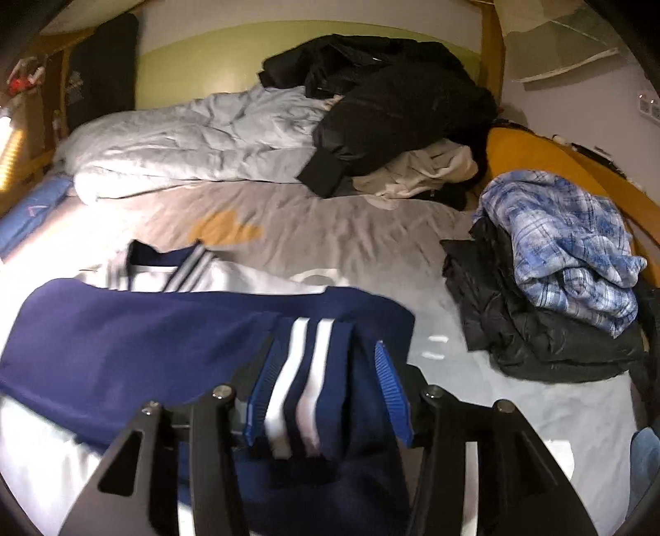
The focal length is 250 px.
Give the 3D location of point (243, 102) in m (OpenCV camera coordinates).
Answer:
(-0.285, -0.602, 0.682)

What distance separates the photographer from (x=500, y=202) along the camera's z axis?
21.0 cm

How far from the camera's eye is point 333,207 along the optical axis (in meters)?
0.450

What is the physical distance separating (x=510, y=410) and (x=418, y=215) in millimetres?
439

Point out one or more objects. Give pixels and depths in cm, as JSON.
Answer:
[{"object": "striped cuff", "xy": [305, 371], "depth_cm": 15.5}]

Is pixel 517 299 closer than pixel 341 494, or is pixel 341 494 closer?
pixel 341 494

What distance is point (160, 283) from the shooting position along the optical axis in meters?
0.268

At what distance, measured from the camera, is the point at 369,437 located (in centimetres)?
13.0

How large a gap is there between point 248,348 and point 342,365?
78mm

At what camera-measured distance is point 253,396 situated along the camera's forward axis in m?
0.074

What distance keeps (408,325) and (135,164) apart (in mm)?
769

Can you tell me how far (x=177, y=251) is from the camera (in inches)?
12.56

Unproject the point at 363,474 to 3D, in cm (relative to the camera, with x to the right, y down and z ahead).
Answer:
(2.1, 11.3, 11.1)

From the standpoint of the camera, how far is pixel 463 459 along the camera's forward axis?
4.5 cm

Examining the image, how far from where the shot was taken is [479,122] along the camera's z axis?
0.508m

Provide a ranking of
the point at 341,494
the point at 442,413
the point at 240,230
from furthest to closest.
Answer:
the point at 240,230
the point at 341,494
the point at 442,413

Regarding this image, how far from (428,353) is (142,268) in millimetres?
369
